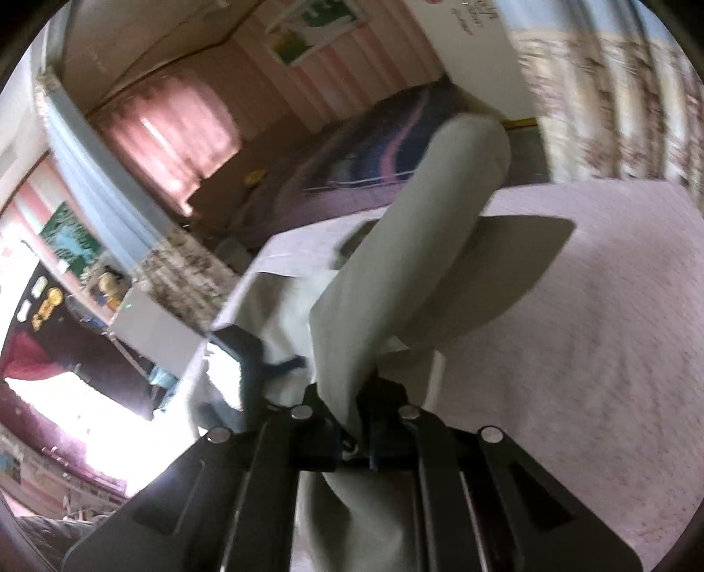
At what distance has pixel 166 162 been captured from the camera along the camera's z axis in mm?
2043

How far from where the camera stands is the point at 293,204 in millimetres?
1761

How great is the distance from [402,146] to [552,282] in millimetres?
1260

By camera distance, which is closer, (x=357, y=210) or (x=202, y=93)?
(x=357, y=210)

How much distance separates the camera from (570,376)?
0.176 metres

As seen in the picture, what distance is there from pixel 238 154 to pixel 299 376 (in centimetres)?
312.4

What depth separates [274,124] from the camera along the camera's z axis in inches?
116.84

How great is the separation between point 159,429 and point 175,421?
4.05 inches

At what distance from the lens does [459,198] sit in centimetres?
8.0

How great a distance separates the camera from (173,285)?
1.478 metres

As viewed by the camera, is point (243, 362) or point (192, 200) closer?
point (243, 362)

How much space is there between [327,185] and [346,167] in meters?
0.158

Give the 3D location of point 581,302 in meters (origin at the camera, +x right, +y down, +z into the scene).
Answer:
(0.237, 0.012, 0.206)

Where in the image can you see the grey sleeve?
(408, 246)

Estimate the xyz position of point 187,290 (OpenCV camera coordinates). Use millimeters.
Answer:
(-1053, 0, 1497)

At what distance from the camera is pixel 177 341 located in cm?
146.4

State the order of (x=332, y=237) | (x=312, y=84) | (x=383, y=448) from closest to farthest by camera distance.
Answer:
(x=383, y=448), (x=332, y=237), (x=312, y=84)

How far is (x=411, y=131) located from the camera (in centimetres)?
135.4
